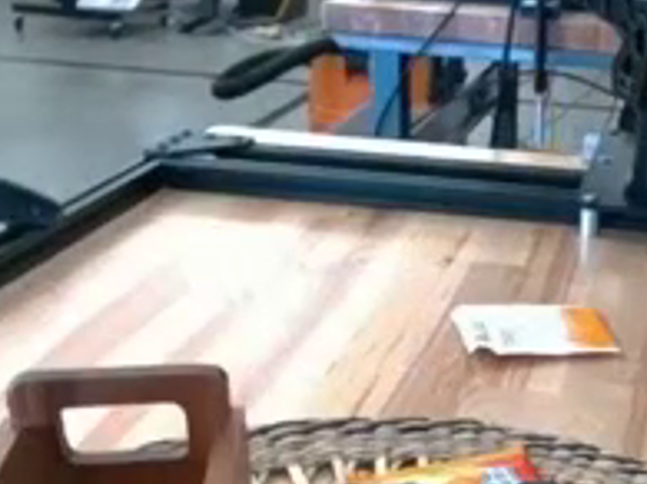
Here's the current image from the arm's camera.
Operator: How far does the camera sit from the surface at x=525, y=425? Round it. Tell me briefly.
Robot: Estimated at 47 centimetres.
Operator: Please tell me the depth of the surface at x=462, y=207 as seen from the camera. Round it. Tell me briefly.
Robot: I'd say 77 centimetres.
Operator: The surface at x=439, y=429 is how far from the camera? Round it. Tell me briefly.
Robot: It's 47 centimetres away.
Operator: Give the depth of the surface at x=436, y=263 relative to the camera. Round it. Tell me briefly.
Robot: It's roughly 68 centimetres from the lens.
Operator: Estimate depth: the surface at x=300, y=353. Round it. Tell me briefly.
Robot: The camera is 56 centimetres from the surface at x=300, y=353.
